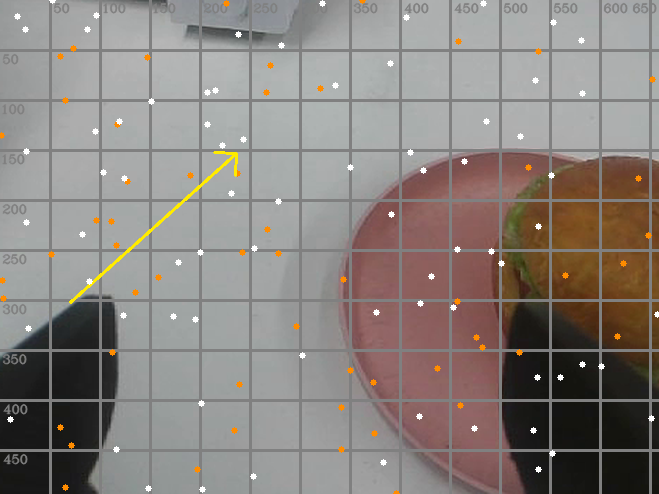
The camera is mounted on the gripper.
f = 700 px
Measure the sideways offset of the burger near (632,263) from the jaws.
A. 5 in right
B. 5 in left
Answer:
A.
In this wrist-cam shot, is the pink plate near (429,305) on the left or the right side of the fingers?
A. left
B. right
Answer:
B.
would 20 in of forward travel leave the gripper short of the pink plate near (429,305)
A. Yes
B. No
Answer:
B.
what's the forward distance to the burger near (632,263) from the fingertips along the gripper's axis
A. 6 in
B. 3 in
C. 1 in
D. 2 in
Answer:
A.
